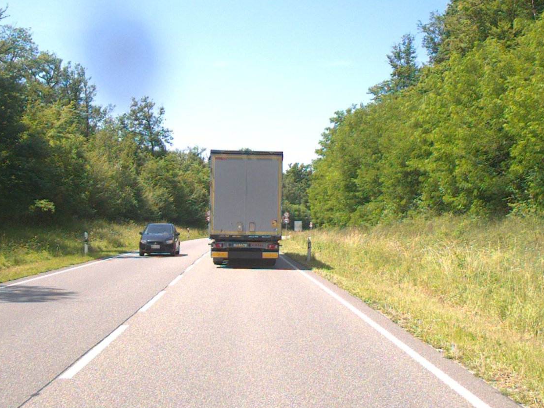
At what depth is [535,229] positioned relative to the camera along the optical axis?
73.0 feet

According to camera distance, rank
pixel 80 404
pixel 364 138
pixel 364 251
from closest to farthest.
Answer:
pixel 80 404 → pixel 364 251 → pixel 364 138

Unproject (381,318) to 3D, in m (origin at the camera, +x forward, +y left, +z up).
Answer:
(13.05, -1.81, -1.81)

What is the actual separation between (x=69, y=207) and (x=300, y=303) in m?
39.9

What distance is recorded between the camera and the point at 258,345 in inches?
392

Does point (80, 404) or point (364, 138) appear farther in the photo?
point (364, 138)

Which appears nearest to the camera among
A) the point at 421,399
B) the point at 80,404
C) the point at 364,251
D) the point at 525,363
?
the point at 80,404

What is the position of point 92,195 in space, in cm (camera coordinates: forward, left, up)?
(6405, 1463, 65)

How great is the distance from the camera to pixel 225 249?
1079 inches

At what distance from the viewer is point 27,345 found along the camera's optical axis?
9761 millimetres

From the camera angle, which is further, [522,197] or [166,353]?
[522,197]

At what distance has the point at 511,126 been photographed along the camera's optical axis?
82.3 feet

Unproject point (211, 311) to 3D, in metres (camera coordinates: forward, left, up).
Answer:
(13.91, 1.07, -1.80)

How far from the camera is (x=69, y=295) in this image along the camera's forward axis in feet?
54.4

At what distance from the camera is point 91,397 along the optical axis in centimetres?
694

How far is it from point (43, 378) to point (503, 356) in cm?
509

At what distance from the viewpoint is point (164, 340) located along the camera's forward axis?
10203mm

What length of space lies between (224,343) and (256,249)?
17753mm

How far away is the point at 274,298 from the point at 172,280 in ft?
18.2

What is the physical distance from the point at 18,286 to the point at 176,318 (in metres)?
7.74

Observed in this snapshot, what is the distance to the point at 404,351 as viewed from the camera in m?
9.57

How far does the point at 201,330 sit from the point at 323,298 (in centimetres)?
572

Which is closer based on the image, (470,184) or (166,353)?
(166,353)
